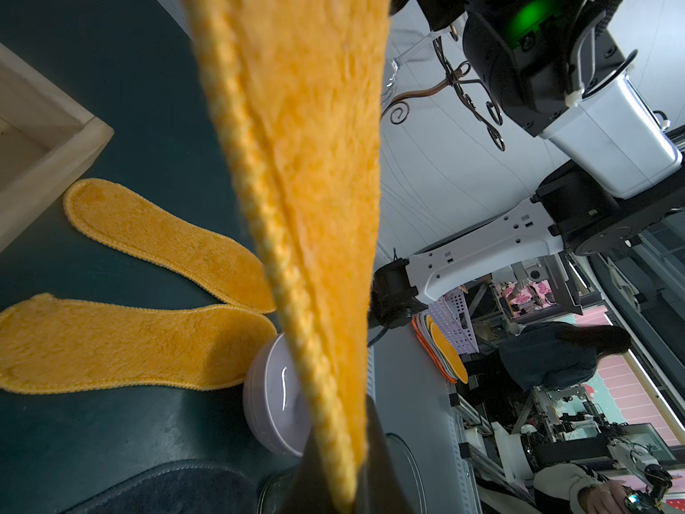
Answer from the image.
The distance between the lens and the surface at (x=512, y=362) is 238 centimetres.
The distance from the surface at (x=457, y=273) to the surface at (x=512, y=362) is 246 centimetres.
The actual distance between the surface at (x=494, y=159) and the surface at (x=601, y=116) is close to 46 centimetres.
The picture puts the surface at (x=42, y=130) at a depth of 23 centimetres.
For the surface at (x=601, y=116) versus the surface at (x=494, y=159), closer to the camera is the surface at (x=601, y=116).
From the lens, the surface at (x=457, y=273) is about 41 centimetres away.
